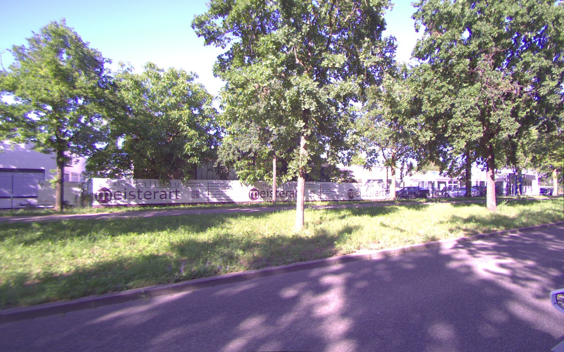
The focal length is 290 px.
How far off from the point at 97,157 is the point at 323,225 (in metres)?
16.5

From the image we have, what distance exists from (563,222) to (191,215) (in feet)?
48.1

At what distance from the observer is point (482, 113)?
548 inches

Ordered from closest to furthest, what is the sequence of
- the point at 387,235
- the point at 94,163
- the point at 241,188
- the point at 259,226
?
the point at 387,235, the point at 259,226, the point at 94,163, the point at 241,188

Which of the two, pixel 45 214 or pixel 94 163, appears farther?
pixel 94 163

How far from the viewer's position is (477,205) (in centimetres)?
1645

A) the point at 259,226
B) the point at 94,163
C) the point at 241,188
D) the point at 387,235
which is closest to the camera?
the point at 387,235

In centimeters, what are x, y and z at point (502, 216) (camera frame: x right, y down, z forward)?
(873, 146, 1158)

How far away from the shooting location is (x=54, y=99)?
13588 millimetres

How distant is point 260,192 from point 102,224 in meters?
14.6

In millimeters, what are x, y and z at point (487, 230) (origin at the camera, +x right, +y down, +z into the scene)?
(6427, 1592, 9125)

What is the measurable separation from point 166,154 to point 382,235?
1557 cm

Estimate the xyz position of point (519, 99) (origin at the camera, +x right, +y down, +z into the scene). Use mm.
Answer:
(11227, -3603, 13787)

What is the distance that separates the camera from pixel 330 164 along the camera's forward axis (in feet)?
35.0

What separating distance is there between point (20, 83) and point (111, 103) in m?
3.53

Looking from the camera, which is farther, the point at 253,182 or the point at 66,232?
the point at 253,182

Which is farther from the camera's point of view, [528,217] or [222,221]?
[528,217]

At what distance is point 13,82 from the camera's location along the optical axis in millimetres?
12832

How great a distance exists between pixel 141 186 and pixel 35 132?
22.1ft

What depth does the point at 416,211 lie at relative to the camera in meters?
13.3

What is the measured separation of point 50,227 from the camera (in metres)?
8.31

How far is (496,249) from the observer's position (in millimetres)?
6800

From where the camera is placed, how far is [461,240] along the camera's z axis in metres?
7.84
